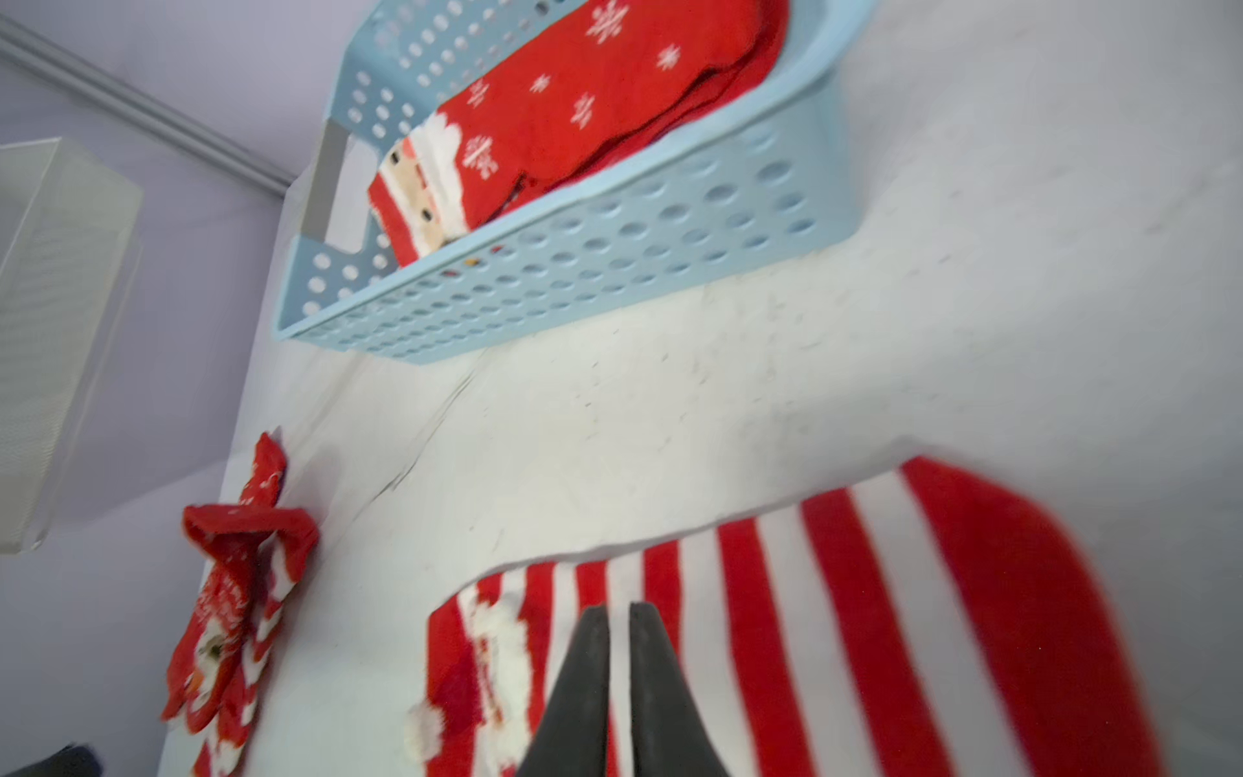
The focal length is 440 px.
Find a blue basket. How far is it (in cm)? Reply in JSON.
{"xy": [735, 195], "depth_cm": 12.6}
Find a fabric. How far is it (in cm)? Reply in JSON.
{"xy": [887, 621], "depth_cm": 11.6}
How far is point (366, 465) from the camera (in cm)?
31.8
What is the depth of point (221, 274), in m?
0.573
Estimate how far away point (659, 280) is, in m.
0.177
